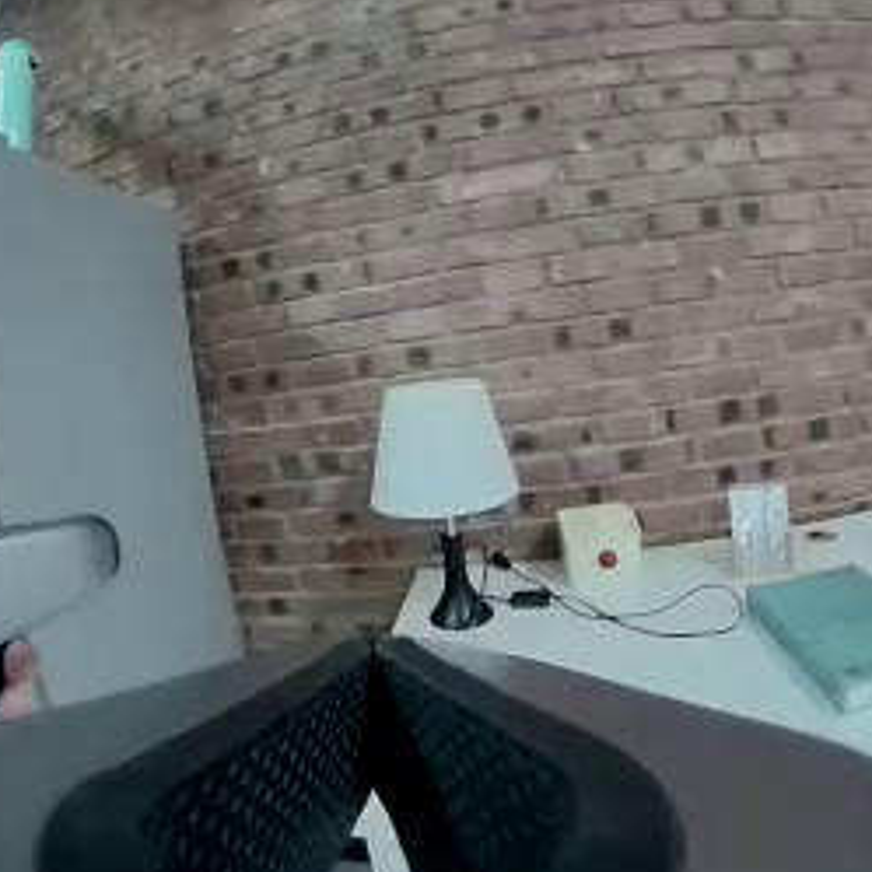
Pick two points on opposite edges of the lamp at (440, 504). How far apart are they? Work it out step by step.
Physical span: about 16.4 cm
Endpoints: (372, 504), (499, 504)
Apparent span = 499 - 372 = 127 px
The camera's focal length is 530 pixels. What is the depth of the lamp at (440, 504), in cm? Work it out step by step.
Depth = focal length * physical span / apparent span = 530 * 16.4 / 127 = 68.4 cm
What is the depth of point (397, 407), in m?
0.690
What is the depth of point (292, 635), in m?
0.999
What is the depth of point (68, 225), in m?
0.647
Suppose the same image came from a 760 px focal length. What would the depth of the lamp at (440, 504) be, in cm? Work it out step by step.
Depth = focal length * physical span / apparent span = 760 * 16.4 / 127 = 98.1 cm
